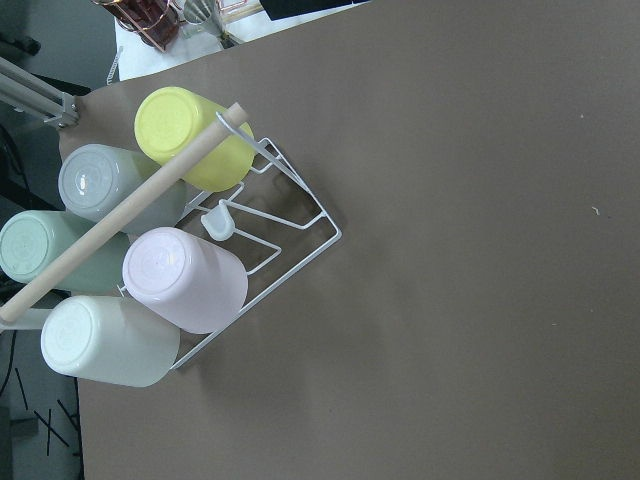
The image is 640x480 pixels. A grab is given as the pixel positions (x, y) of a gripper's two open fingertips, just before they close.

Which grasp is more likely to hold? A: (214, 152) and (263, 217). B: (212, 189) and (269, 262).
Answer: B

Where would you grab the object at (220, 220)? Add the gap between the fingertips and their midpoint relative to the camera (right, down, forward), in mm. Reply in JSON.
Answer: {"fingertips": [[211, 196], [264, 261]], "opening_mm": 67, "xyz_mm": [-62, -11, 343]}

